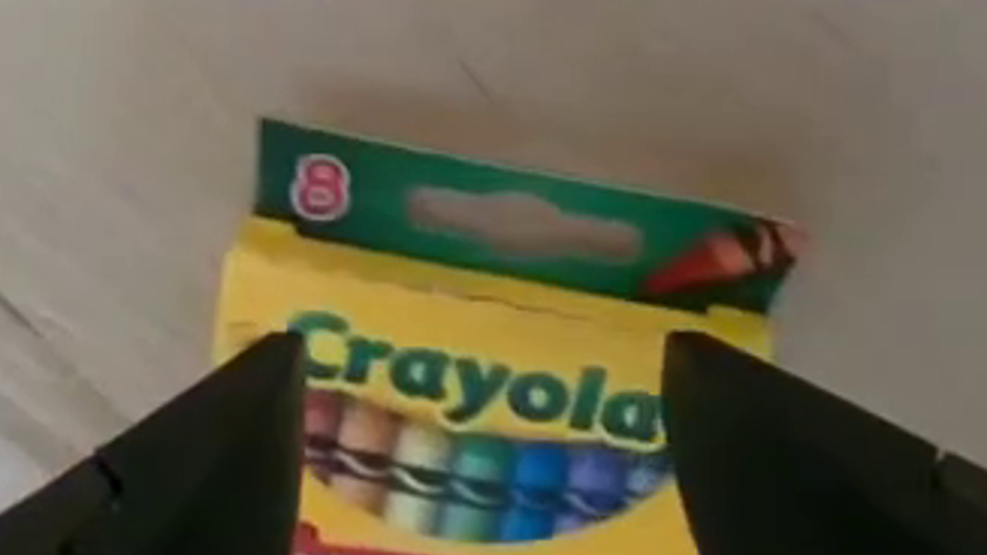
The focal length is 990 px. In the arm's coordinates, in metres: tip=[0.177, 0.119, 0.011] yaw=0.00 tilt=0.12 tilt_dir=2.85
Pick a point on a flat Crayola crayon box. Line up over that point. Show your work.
Flat Crayola crayon box: at (454, 472)
Spot straight below the gripper: (502, 328)
Offset right in the picture ~ -0.006 m
Offset up in the picture ~ -0.020 m
Picture right, in the arm's axes = (cos(yaw), sin(yaw)) = (cos(0.00), sin(0.00)) = (1.000, 0.000)
Picture up, in the arm's axes = (-sin(yaw), cos(yaw)) = (0.000, 1.000)
Move = offset right * picture right + offset up * picture up = -0.006 * (1.000, 0.000) + (-0.020) * (0.000, 1.000) = (-0.006, -0.020) m
New position = tip + move = (0.177, 0.119) + (-0.006, -0.020) = (0.171, 0.099) m
Length of the move = sqrt((-0.006)**2 + (-0.020)**2) = 0.021 m
Lined up before moving (within 0.02 m)? 0.021 >= 0.02, so no
